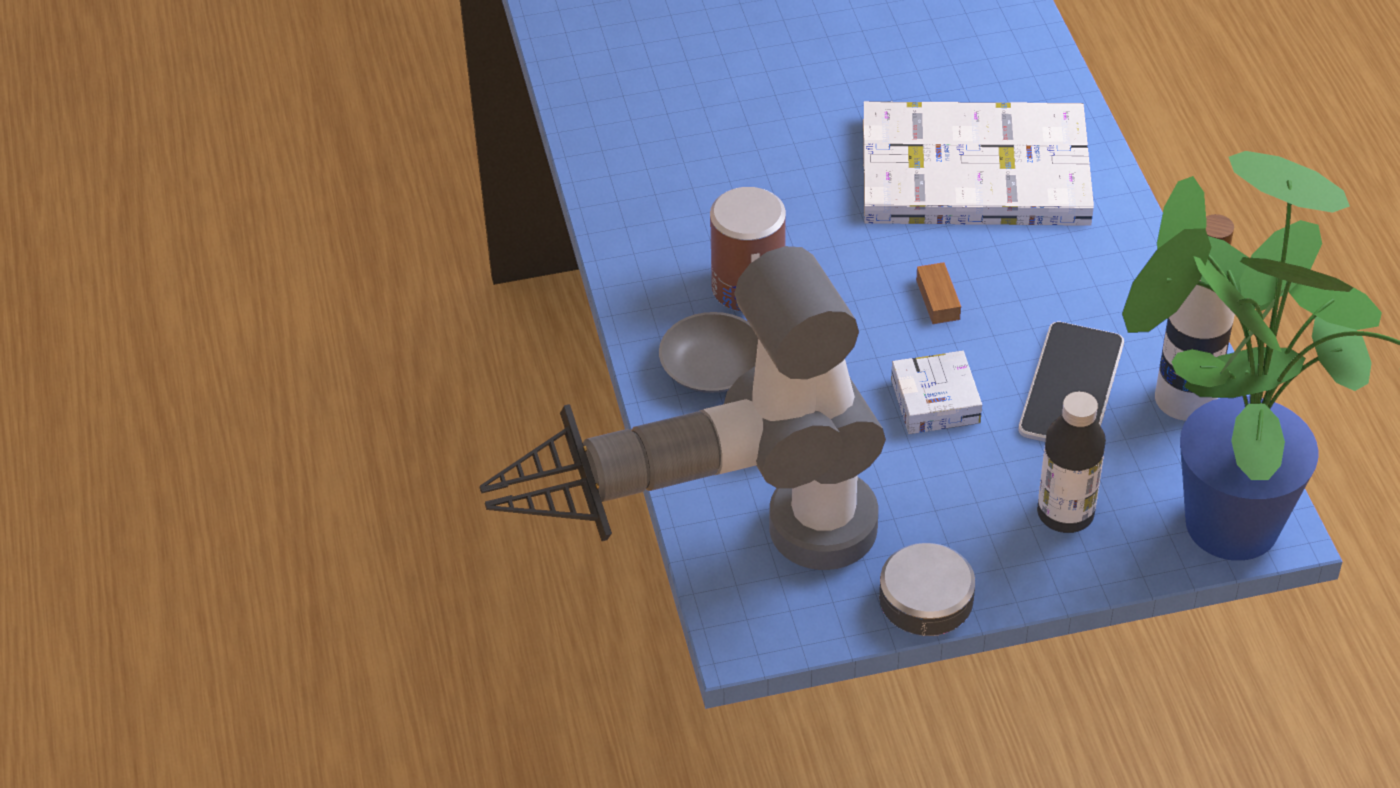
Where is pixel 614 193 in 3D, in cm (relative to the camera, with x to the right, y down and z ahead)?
(-9.0, -21.0, 266.9)

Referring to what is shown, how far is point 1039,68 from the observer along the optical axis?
9.151ft

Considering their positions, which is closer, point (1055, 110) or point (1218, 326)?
point (1218, 326)

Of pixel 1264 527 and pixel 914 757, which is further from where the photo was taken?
pixel 914 757

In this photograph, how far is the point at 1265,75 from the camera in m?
4.092

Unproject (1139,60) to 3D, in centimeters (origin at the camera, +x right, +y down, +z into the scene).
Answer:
(71.1, -54.0, 412.3)

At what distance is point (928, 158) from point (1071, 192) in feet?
0.504

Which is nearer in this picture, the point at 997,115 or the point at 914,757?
the point at 997,115

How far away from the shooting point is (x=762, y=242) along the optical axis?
8.122ft

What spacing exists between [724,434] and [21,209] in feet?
6.863

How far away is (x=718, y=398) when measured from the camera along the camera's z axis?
2.473 meters

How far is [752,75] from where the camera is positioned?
2791 mm

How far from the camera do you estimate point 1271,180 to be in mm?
2106

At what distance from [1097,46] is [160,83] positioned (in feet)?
4.998

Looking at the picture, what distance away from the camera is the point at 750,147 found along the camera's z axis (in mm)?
2713

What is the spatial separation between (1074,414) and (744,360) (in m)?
0.382

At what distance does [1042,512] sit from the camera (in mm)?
2354
